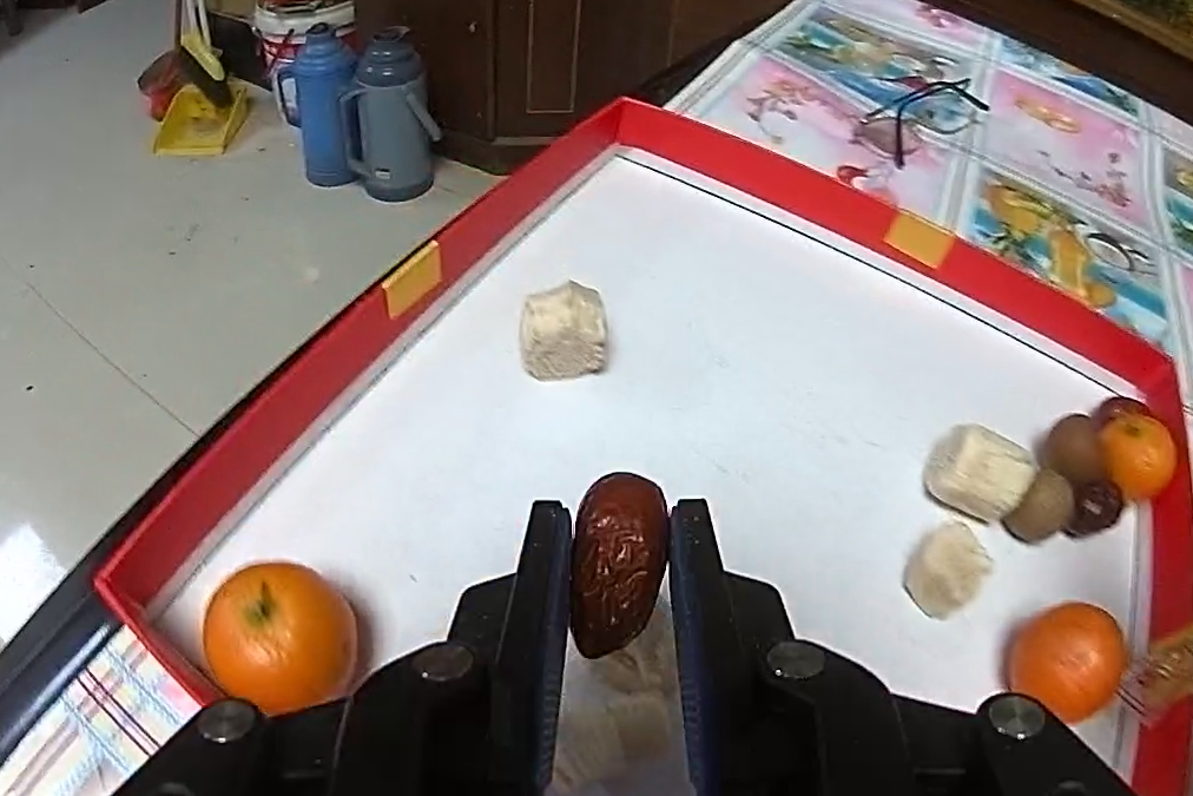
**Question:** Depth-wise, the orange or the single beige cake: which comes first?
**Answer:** orange

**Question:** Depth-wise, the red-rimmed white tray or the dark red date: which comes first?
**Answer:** dark red date

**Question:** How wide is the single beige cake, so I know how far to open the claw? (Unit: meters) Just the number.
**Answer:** 0.025

